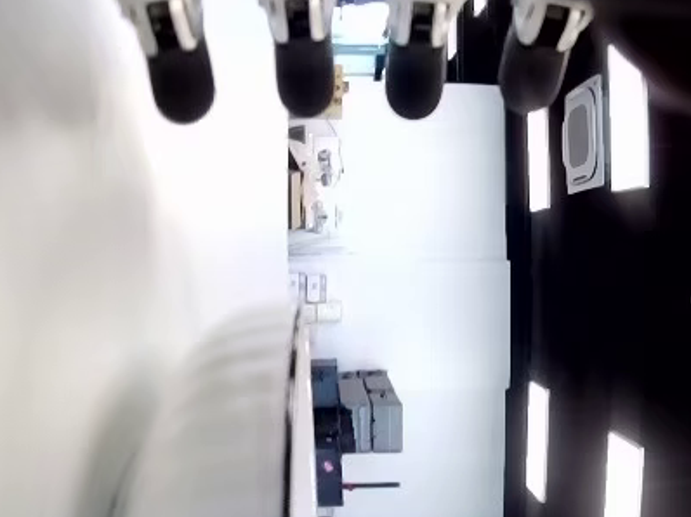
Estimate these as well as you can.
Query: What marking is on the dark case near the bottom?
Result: It has a small reddish-pink mark.
Query: What is the distance between the camera and the point at pixel (224, 503)?
Result: Looks like 9.7 cm.
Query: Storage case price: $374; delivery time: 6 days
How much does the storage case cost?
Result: The storage case costs $374.
Query: Please compare point (92, 405) and point (205, 512) and say which is nearer to the camera.
Result: Point (205, 512) is the nearer one.
Query: Tell me the distance from the camera to point (271, 497).
Result: The depth is 9.5 cm.
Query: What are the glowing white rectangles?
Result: Ceiling lights
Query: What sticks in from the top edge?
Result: Dark-tipped gripper fingers
Query: What's the camera's distance to point (233, 413)?
Result: That's 11.2 cm.
